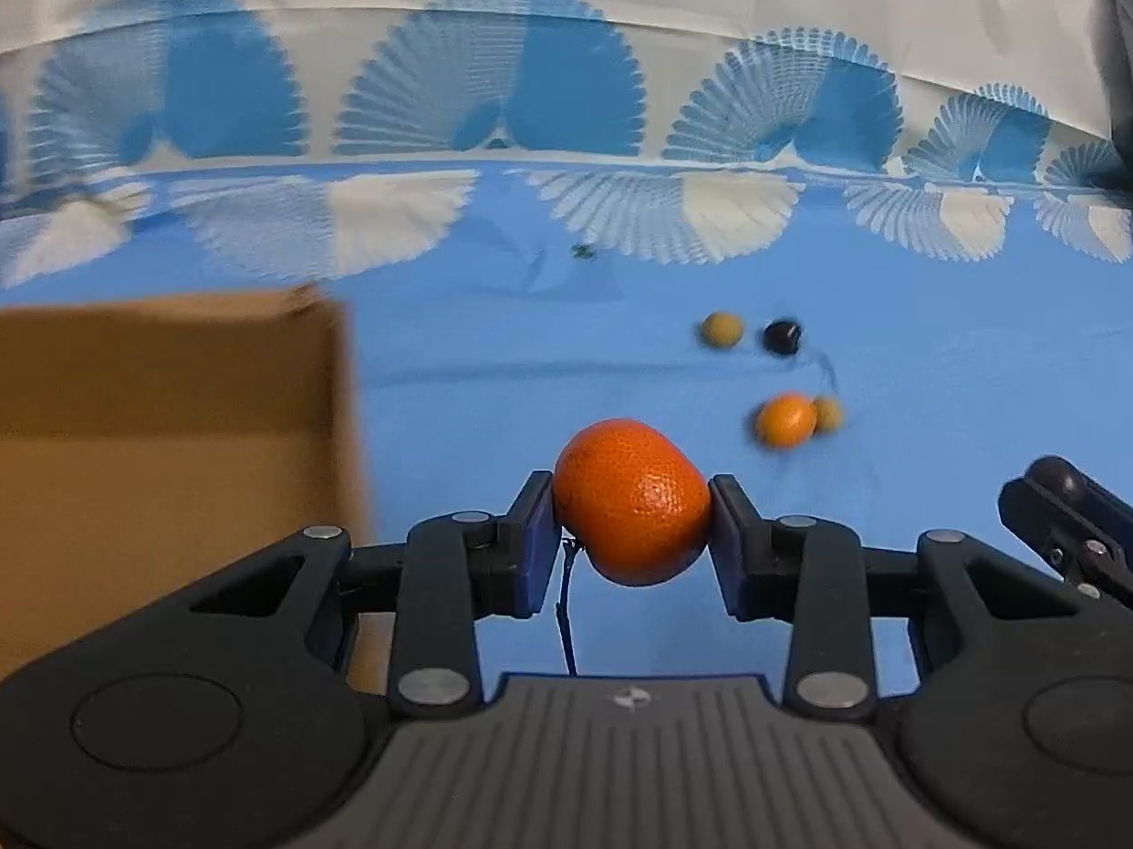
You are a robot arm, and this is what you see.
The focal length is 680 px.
[request] How wide does the hand have to open to take the big orange at pixel <632, 499>?
[1] 10.1 cm [2] 5.3 cm [3] 2.8 cm
[reply] [3] 2.8 cm
[request] Estimate, in the real 3D scene, the distance from the brown cardboard box at pixel <109, 454> to the round orange citrus fruit at pixel <784, 425>.
[1] 25.6 cm [2] 41.7 cm
[reply] [2] 41.7 cm
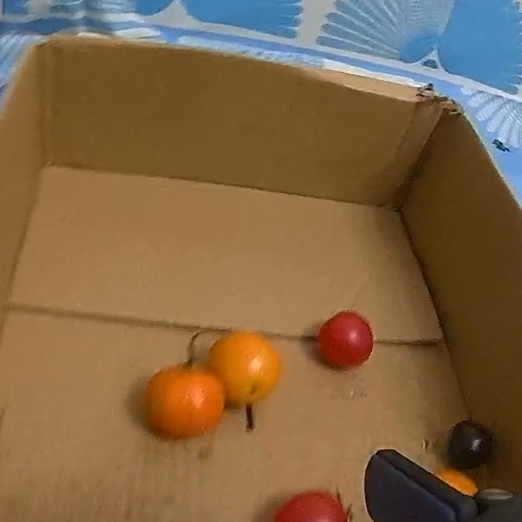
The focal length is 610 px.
[request] How wide does the hand have to open to take the small orange fruit at pixel <185, 397>?
[1] 3.8 cm [2] 1.3 cm [3] 1.9 cm [4] 2.7 cm
[reply] [1] 3.8 cm
[request] Estimate, in the real 3D scene, the distance from the cardboard box at pixel <148, 194> to the small orange fruit at pixel <185, 397>.
[1] 9.7 cm [2] 17.7 cm
[reply] [2] 17.7 cm
